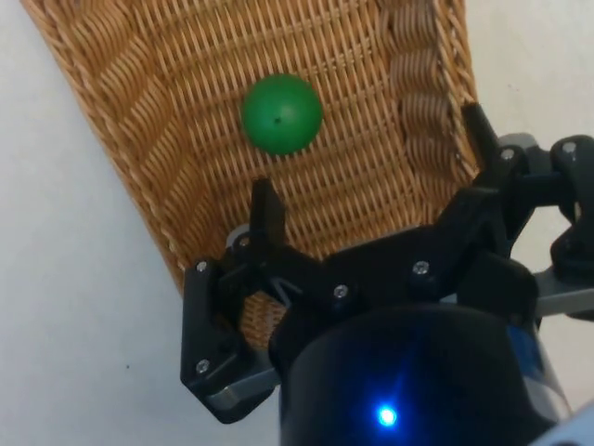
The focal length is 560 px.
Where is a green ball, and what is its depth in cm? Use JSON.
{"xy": [281, 111], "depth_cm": 30.9}
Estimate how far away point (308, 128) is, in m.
0.32
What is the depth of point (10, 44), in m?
0.33
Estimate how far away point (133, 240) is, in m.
0.39
